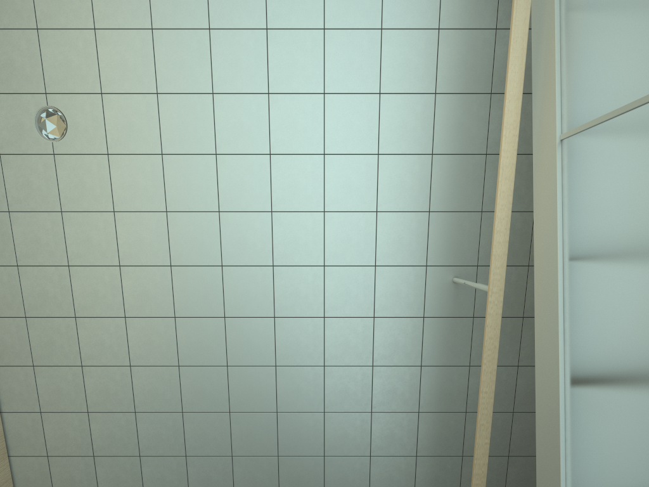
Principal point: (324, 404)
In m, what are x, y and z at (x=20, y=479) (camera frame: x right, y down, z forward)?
(-2.16, 0.53, 3.82)

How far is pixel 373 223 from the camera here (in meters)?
3.33

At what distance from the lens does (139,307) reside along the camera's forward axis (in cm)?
348

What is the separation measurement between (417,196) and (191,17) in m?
1.61

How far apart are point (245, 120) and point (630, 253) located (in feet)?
7.81

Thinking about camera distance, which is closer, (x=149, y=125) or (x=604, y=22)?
(x=604, y=22)

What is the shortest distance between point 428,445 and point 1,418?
2941 millimetres

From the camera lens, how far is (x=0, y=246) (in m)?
3.37

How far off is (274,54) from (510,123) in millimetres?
1498

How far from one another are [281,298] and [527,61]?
1.96m

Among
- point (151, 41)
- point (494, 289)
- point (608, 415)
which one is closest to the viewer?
point (608, 415)

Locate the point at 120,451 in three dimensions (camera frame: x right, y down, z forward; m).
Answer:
(-1.42, 0.33, 3.76)

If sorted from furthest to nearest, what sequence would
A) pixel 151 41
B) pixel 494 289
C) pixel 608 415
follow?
pixel 151 41
pixel 494 289
pixel 608 415

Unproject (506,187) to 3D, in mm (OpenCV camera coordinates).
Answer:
(834, -997, 2472)

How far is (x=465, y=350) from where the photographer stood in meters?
3.56

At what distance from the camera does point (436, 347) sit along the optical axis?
11.6ft

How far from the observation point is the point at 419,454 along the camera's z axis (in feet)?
12.4

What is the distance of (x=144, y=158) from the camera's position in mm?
3222

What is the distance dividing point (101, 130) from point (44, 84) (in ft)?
1.27

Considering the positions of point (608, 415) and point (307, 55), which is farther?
point (307, 55)

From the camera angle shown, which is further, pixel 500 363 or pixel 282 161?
pixel 500 363

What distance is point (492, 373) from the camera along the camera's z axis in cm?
272

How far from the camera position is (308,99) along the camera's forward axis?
313 cm
